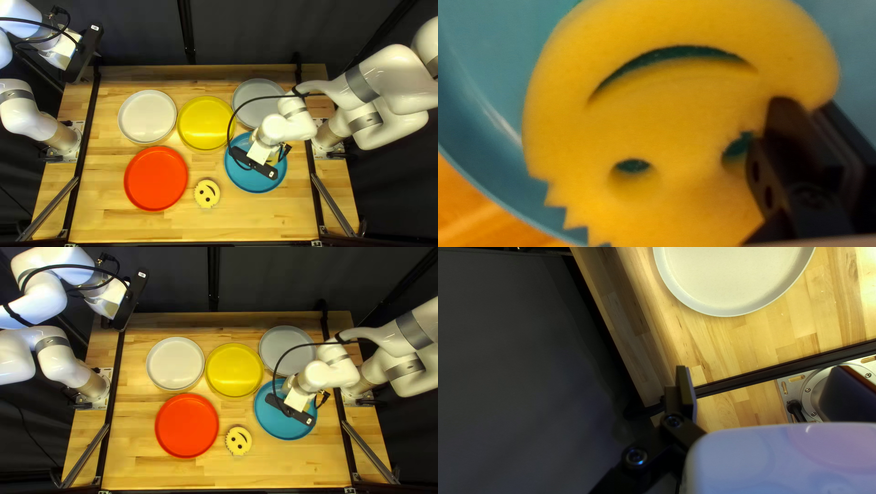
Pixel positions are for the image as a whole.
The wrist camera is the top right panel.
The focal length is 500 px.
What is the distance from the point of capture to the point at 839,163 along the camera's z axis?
0.122 metres

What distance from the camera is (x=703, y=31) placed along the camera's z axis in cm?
14.1

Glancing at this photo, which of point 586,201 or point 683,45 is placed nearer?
point 683,45

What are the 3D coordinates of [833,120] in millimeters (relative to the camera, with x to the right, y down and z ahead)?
(46, -1, 141)

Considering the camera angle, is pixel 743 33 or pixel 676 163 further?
pixel 676 163

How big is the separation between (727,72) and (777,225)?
5.2cm

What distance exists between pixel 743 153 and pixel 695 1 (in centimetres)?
6.0

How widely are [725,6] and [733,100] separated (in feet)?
0.096

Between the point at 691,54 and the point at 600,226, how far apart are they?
2.71 inches

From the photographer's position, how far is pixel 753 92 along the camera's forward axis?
0.499ft

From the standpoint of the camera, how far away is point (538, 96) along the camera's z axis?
14.7 centimetres

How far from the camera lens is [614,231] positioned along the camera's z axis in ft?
0.584

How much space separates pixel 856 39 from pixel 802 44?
58mm

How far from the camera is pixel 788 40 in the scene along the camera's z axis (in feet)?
0.471

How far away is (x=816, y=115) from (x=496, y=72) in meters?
0.110

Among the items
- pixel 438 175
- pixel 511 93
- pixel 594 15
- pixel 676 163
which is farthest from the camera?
pixel 438 175

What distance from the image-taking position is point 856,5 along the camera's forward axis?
18.6 cm

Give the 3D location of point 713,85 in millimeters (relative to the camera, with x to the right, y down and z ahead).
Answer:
(16, -11, 150)

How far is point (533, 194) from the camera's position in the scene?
19.8cm

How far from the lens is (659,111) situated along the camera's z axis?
153 millimetres

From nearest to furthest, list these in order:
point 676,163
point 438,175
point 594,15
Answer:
point 594,15, point 676,163, point 438,175

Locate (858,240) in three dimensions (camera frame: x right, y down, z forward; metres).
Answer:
(0.031, 0.018, 0.082)
